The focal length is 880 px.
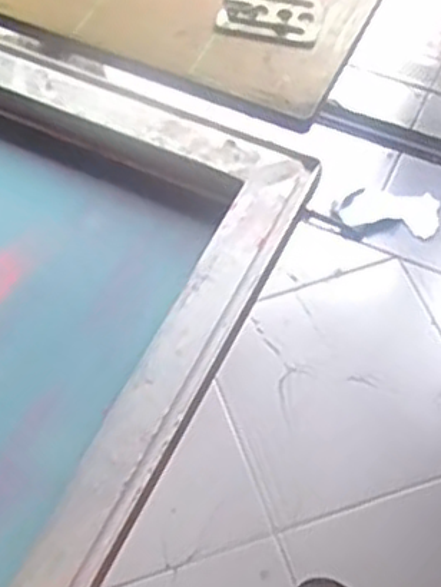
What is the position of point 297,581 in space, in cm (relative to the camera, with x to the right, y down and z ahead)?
(11.6, 44.6, 139.7)

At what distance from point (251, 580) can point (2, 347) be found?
3.094 ft

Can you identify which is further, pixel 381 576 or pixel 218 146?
pixel 381 576

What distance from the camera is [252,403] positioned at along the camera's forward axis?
1.520m

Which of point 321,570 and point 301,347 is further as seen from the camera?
point 301,347

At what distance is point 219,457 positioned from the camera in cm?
146.4

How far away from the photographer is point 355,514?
1.448 m

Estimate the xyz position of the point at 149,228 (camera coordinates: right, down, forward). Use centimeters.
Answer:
(-4.8, -4.4, 59.1)

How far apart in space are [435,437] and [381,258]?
346 millimetres

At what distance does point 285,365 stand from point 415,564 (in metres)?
0.381

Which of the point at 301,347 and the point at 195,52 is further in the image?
the point at 301,347

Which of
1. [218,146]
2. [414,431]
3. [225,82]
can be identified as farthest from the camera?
[414,431]

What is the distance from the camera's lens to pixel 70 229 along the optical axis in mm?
595

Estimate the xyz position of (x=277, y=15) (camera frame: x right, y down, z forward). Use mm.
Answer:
(44, -218, 689)

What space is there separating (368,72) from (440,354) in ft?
2.046

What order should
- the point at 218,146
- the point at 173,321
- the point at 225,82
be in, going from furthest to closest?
1. the point at 225,82
2. the point at 218,146
3. the point at 173,321

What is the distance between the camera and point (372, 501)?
1458 mm

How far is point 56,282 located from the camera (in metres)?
0.573

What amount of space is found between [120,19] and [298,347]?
0.977 m

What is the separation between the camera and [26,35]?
0.682m

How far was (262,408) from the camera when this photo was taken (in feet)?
4.985

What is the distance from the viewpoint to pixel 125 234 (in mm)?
591

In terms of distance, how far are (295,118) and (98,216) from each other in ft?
0.538
